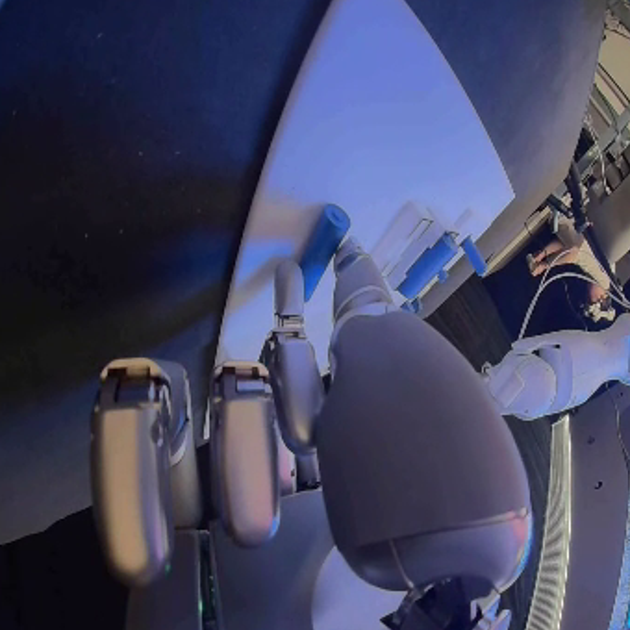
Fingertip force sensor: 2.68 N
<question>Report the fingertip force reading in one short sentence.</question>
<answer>The fingertip force sensor reads 2.68 N.</answer>
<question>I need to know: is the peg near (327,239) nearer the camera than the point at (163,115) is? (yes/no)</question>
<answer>no</answer>
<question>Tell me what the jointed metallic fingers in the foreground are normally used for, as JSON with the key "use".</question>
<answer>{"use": "gripping and handling objects"}</answer>
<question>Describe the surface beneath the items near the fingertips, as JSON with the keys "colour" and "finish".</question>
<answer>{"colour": "white, tinted blue by the light", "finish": "smooth"}</answer>
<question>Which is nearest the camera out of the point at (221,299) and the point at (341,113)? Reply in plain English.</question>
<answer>That's the point at (341,113).</answer>
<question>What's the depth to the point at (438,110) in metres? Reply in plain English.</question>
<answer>Close to 0.101 m.</answer>
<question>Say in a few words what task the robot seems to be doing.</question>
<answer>Grasping a small cylinder</answer>
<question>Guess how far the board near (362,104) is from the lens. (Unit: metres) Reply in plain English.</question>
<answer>Approximately 0.084 m.</answer>
